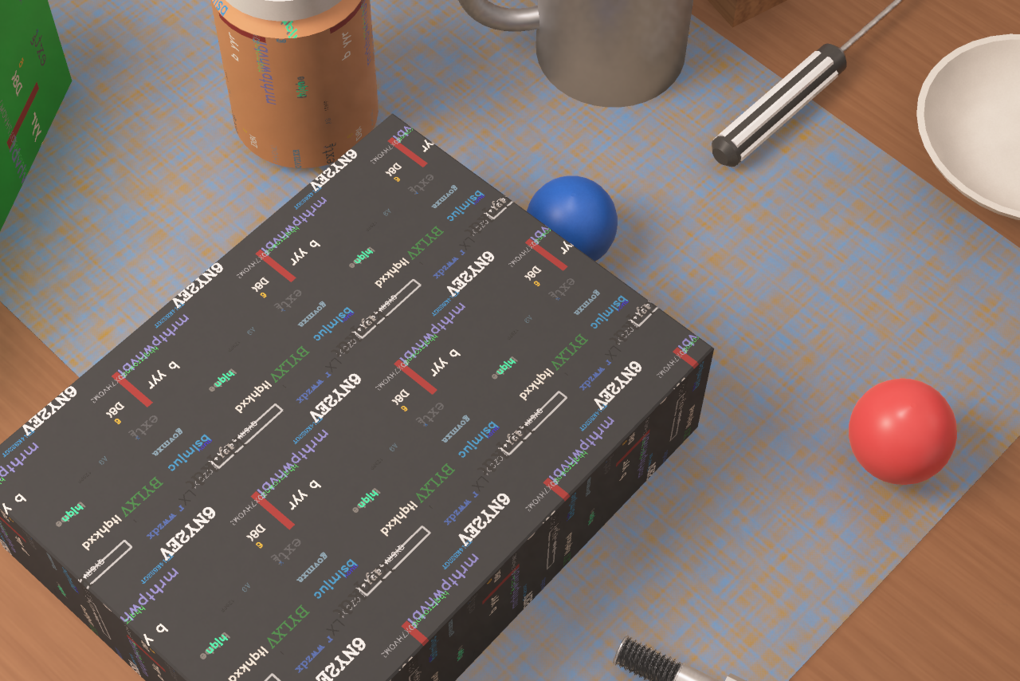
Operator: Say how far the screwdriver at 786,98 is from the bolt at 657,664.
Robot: 26.2 centimeters
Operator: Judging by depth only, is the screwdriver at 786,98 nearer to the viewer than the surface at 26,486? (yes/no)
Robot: no
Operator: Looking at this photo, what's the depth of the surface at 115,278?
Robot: 73.0 centimeters
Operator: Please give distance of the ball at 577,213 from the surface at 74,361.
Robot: 20.7 centimeters
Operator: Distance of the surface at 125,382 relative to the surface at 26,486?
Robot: 5.0 centimeters
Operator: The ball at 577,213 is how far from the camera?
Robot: 70.6 centimeters
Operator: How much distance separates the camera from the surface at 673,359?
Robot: 64.3 centimeters
